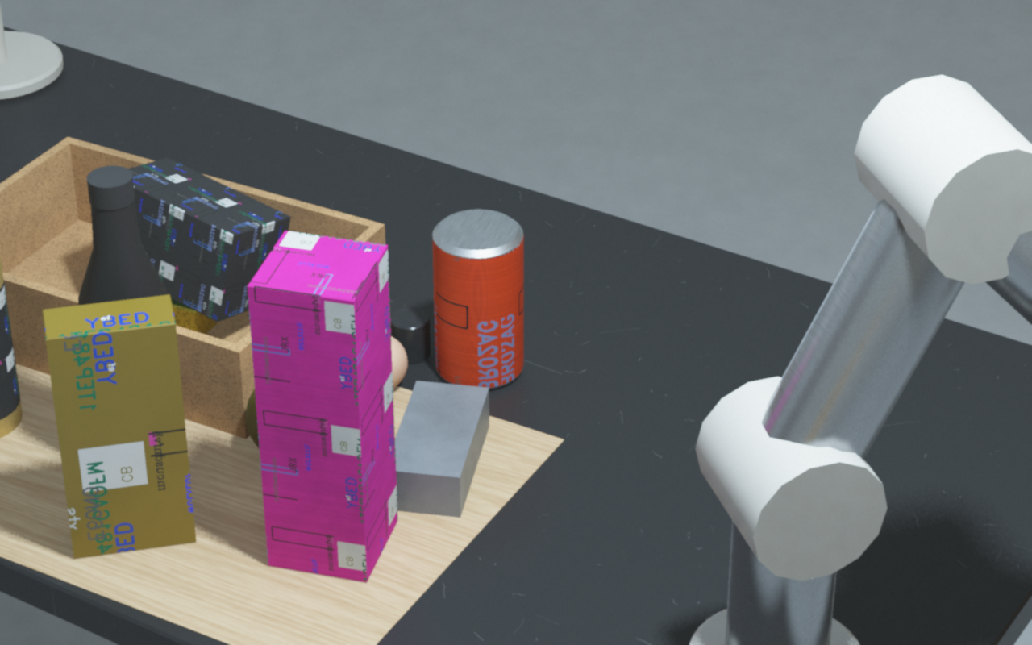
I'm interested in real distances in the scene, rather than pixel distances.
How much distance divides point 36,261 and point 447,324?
382 mm

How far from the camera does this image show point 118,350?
154.0 centimetres

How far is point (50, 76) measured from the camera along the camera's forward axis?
219.7 centimetres

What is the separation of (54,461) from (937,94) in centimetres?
71.6

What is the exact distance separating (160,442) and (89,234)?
43.2cm

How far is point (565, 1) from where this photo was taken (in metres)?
3.772

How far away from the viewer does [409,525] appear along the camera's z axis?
1651 mm

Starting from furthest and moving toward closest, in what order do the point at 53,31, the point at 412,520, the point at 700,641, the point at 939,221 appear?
the point at 53,31, the point at 412,520, the point at 700,641, the point at 939,221

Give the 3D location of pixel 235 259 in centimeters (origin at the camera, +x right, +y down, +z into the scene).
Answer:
(-20.7, -4.7, 178.3)

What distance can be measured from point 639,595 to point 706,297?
374mm

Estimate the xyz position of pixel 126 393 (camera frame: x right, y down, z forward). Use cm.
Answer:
(-25.2, 4.6, 156.0)

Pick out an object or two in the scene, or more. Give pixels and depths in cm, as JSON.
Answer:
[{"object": "cylinder", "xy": [412, 333], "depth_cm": 180.2}]

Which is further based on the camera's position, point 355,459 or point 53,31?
point 53,31

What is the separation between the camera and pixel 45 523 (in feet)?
5.427

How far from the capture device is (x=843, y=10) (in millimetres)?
3740

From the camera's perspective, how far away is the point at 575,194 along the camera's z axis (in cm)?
326.3

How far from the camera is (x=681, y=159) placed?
10.974ft

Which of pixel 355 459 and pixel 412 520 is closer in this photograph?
pixel 355 459
